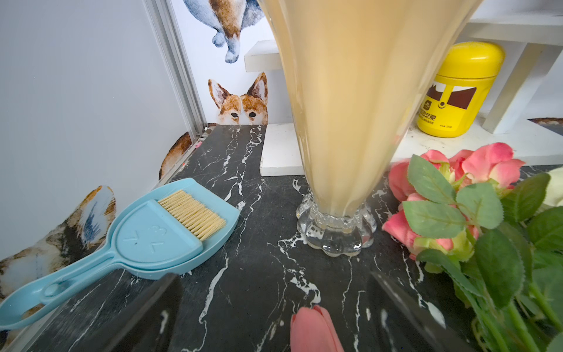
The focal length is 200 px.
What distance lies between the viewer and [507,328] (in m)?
0.138

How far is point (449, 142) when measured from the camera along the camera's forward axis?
0.318 metres

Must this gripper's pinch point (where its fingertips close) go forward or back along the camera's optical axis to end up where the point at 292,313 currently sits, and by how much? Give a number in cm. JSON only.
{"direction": "forward", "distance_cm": 7.6}

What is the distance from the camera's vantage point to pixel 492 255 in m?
0.146

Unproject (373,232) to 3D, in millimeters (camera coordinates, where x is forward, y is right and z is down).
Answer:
(222, 110, 64)

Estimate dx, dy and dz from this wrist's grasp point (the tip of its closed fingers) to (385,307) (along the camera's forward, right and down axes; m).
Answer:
(-0.007, 0.050, 0.007)

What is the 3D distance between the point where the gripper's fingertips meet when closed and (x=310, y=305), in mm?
105

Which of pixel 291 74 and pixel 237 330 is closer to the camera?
pixel 291 74

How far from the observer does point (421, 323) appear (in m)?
0.068

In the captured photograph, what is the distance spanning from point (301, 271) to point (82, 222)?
30.9 centimetres

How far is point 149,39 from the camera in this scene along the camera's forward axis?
0.378 meters

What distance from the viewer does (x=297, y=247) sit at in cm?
21.9

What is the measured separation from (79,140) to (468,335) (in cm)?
45.4

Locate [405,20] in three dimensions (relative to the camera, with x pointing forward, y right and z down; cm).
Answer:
(8.5, 5.7, -6.1)

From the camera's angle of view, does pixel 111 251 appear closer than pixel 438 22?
No

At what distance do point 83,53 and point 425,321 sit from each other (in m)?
0.419

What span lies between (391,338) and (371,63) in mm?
120

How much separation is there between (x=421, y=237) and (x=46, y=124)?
41.9 cm

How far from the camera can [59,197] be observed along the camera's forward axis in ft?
0.807

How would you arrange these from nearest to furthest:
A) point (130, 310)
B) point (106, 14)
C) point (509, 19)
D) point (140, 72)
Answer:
point (130, 310), point (509, 19), point (106, 14), point (140, 72)

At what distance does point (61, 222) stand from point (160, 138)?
20.8 centimetres

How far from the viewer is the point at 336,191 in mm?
171

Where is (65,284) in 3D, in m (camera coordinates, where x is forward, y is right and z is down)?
(0.177, -0.189, 0.096)

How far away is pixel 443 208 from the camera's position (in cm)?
18.3

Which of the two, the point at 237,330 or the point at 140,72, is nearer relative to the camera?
the point at 237,330

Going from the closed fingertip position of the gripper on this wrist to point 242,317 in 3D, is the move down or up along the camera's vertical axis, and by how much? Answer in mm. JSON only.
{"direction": "down", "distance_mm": 69}

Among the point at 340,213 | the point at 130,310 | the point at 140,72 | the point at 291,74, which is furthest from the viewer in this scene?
the point at 140,72
